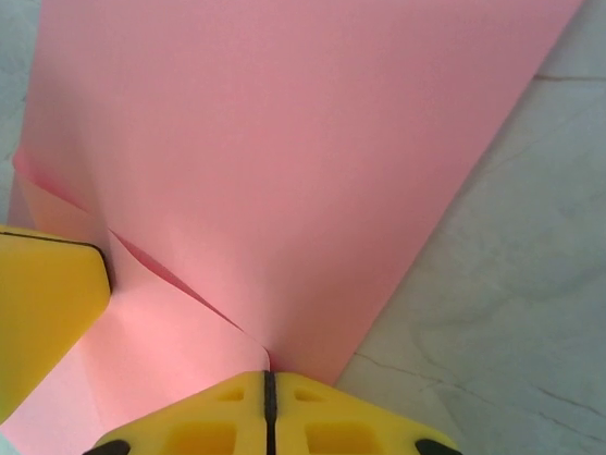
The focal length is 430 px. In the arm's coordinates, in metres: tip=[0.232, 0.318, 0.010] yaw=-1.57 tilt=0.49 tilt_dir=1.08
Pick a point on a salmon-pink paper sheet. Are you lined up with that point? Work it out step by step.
Salmon-pink paper sheet: at (273, 131)
Going straight down, the gripper lands at: (274, 391)
Error right in the picture ≈ 0.001 m
Error up in the picture ≈ 0.056 m
Picture right, in the arm's axes = (cos(yaw), sin(yaw)) = (cos(-1.57), sin(-1.57)) = (0.001, -1.000)
Picture up, in the arm's axes = (-sin(yaw), cos(yaw)) = (1.000, 0.001)
Move = error right × picture right + error up × picture up = 0.001 × (0.001, -1.000) + 0.056 × (1.000, 0.001) = (0.056, -0.001) m
Target = tip + move = (0.232, 0.318) + (0.056, -0.001) = (0.288, 0.317) m
Length of the move = √(0.056² + (-0.001)²) = 0.056 m
Lined up (within 0.02 m)? 0.056 ≥ 0.02, so no
